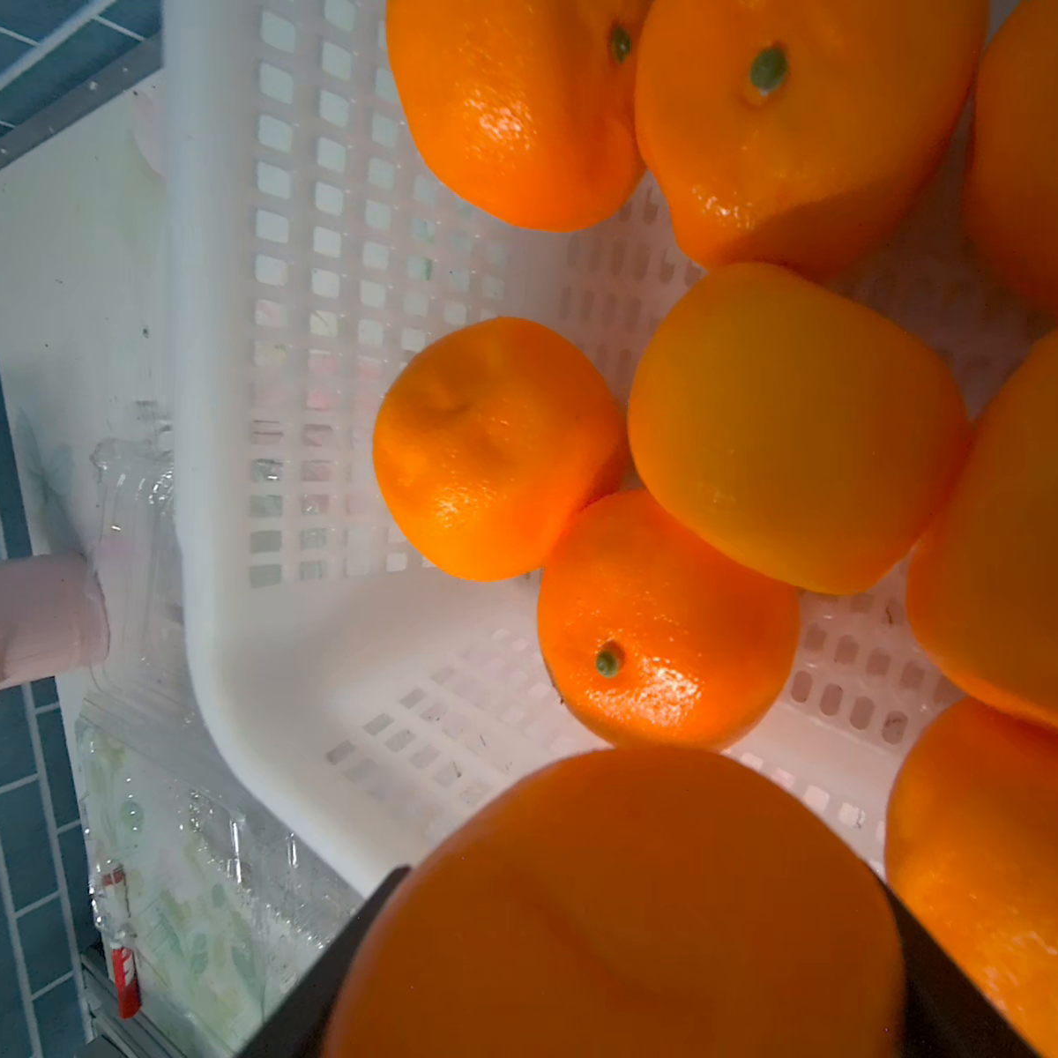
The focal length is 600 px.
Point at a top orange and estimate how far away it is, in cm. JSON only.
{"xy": [794, 100], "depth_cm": 12.0}
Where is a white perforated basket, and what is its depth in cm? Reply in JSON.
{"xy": [377, 699], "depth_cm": 20.0}
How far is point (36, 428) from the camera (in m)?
0.50
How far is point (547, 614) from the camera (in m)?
0.17
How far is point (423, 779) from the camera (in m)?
0.18
